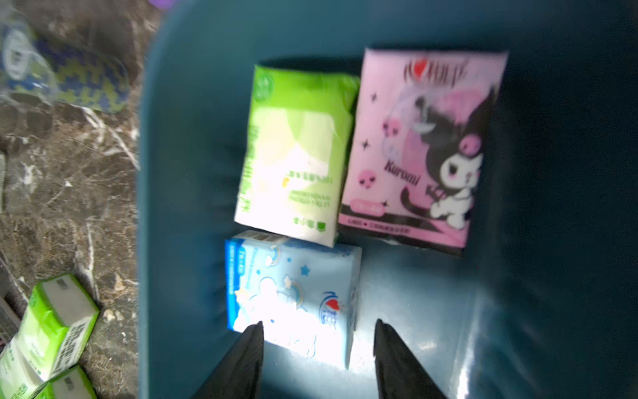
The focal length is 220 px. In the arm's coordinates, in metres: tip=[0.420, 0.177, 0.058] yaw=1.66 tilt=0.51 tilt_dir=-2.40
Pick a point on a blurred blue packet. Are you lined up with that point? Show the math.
Blurred blue packet: pixel (294, 287)
Spot straight below the gripper: (326, 315)
Error right in the image ≈ -0.017 m
Error up in the image ≈ 0.011 m
Image right, in the arm's axes = (cos(yaw), sin(yaw)) = (cos(1.66), sin(1.66)) = (-0.089, 0.996)
Image up, in the arm's axes = (-sin(yaw), cos(yaw)) = (-0.996, -0.089)
Move = error right * image right + error up * image up = -0.017 * (-0.089, 0.996) + 0.011 * (-0.996, -0.089) = (-0.009, -0.018) m
New position = tip + move = (0.420, 0.177) + (-0.009, -0.018) = (0.411, 0.159) m
Distance to move = sqrt((-0.009)^2 + (-0.018)^2) = 0.02012 m
Lined up (within 0.02 m)? 0.02012 >= 0.02, so no
